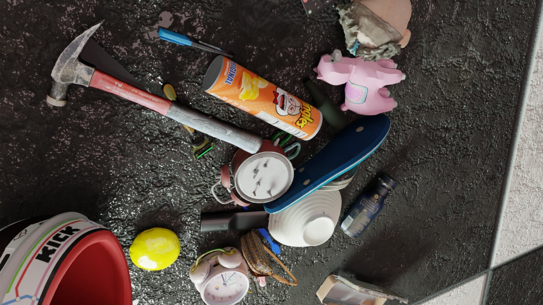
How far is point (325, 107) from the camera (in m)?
0.71
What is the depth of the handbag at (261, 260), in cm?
83.5
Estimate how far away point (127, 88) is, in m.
0.58
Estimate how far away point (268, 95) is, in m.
0.63
